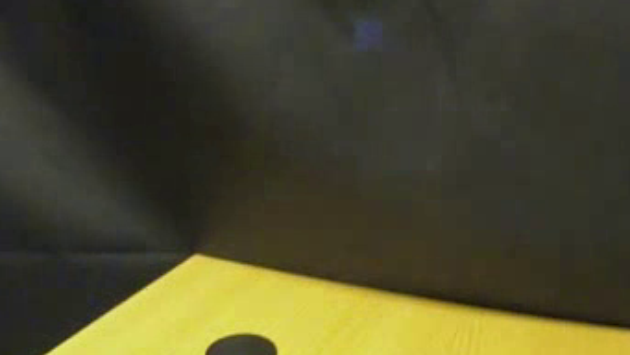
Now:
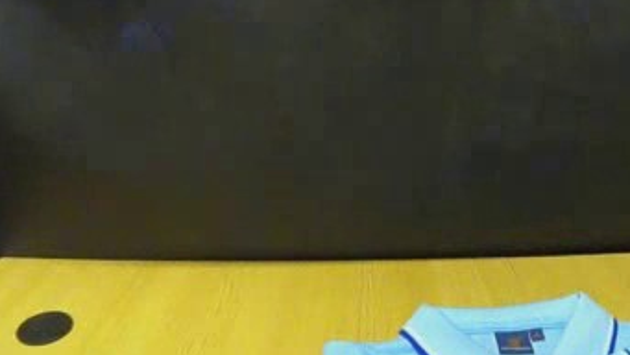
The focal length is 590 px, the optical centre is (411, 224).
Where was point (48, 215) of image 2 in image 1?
[261, 216]
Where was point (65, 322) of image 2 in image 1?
[267, 351]
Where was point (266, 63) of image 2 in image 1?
[570, 84]
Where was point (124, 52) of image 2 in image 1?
[397, 45]
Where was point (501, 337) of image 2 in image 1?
out of view
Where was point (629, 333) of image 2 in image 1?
out of view
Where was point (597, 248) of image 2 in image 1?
out of view
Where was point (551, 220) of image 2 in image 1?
out of view
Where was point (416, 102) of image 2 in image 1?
out of view
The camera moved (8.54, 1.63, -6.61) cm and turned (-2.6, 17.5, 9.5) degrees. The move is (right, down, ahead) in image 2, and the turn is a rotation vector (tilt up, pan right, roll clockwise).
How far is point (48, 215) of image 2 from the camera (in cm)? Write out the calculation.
Match in image 1: (261, 216)
Lens distortion: too large to triangulate
Estimated depth ≈ 48.5 cm
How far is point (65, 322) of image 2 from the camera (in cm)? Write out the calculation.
Match in image 1: (267, 351)
Lens distortion: too large to triangulate
Estimated depth ≈ 42.7 cm
